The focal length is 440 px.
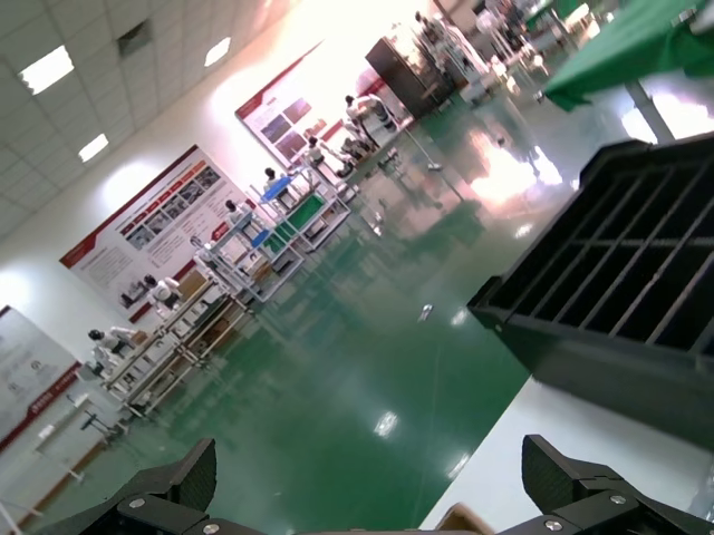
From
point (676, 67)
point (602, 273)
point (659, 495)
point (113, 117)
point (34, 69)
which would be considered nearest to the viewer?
point (659, 495)

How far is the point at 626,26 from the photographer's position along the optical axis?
1586 mm

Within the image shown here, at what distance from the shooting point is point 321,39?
7.424 metres

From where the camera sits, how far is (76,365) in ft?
19.699

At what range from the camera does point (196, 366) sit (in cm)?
611.2

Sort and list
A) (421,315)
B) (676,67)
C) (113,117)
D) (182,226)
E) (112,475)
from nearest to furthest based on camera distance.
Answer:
1. (676,67)
2. (421,315)
3. (112,475)
4. (113,117)
5. (182,226)

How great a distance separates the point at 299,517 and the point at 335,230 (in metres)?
5.006

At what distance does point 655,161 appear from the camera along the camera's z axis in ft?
1.832

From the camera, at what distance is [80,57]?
4.426 meters

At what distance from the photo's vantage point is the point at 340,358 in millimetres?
3395

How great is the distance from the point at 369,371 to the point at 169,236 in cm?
499.1

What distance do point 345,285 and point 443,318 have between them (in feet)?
6.456

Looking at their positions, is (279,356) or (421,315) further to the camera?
(279,356)

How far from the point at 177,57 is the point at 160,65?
298mm

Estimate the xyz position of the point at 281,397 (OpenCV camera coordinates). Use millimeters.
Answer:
(-595, 1086, 3598)

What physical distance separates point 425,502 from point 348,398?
1112 millimetres

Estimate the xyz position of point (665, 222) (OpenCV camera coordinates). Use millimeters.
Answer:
(349, -48, 486)

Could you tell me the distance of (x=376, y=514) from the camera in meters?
1.928

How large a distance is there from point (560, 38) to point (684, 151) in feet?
19.606

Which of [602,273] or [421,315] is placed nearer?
[602,273]

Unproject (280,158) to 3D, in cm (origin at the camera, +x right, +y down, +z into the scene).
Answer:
(-121.1, -176.0, 722.1)

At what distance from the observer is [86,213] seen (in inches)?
254.46

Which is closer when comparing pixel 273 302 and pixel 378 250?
pixel 378 250
